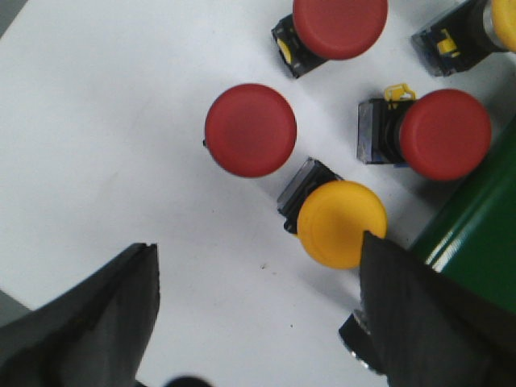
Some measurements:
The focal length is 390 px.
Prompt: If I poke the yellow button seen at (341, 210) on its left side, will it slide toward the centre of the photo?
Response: no

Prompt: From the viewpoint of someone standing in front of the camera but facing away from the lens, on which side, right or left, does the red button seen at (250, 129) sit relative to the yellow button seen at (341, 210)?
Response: left

